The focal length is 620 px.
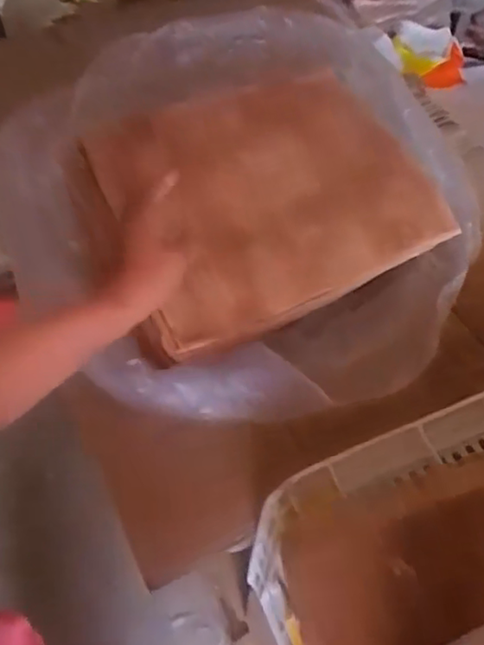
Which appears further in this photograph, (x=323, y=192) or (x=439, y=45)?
(x=439, y=45)

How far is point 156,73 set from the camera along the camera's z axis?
0.864 m

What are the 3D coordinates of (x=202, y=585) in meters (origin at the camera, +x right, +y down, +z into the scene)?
(-0.079, 0.536, 1.310)

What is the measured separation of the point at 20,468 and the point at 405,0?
1.374 m

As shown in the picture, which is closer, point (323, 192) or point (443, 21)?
point (323, 192)

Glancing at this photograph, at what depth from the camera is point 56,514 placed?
4.604 feet

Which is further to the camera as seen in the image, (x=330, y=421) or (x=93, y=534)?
(x=93, y=534)

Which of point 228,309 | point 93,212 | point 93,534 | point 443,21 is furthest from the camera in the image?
point 443,21

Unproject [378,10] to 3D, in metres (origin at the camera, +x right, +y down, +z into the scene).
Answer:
(0.320, -0.733, 1.394)

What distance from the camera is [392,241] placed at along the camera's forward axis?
2.378 feet

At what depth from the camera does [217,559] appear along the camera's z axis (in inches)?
43.27

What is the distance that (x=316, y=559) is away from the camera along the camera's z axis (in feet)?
1.662

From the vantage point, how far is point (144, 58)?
0.851m

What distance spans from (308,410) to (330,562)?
0.181 meters

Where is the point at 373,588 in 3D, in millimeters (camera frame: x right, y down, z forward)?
(103, 207, 494)

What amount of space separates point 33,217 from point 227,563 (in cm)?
68.0

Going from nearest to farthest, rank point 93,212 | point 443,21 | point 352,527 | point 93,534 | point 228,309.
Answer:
1. point 352,527
2. point 228,309
3. point 93,212
4. point 93,534
5. point 443,21

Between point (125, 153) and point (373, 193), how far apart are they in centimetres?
30.4

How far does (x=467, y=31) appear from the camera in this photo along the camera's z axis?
1.634 metres

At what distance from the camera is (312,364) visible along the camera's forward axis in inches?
29.42

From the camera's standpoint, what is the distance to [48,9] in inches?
57.95

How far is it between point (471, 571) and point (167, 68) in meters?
0.726

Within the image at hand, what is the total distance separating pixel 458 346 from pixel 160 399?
0.378 m
